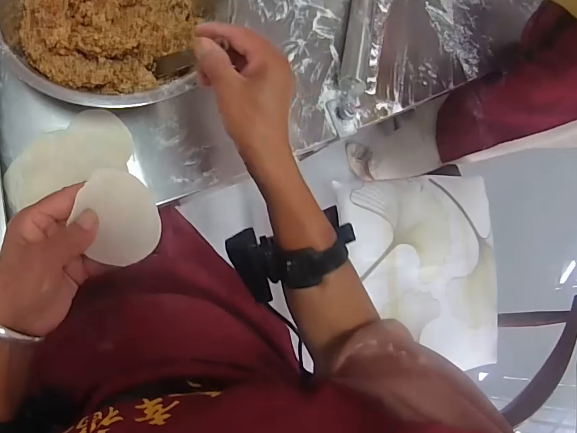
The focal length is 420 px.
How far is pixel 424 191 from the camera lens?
0.727 m

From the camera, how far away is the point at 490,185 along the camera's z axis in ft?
4.426

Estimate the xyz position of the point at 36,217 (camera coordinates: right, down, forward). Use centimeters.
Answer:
(-18.0, 0.6, 26.1)

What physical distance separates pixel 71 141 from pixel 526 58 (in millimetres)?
757

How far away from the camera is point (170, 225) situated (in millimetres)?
507

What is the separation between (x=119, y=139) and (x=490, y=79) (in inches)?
26.52

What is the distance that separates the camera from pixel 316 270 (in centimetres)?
35.4

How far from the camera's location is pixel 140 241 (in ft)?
0.971

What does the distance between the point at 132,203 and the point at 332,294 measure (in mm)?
187

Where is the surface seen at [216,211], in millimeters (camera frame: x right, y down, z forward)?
(-193, -13, 1105)

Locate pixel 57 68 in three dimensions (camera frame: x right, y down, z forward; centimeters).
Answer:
(-22.8, -14.9, 35.1)

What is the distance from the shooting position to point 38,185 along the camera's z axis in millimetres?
373

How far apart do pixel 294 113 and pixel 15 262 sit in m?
0.371

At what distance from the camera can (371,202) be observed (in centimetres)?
68.7

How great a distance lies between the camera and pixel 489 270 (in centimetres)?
78.1

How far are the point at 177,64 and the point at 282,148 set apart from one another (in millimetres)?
166

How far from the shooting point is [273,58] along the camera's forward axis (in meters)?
0.318
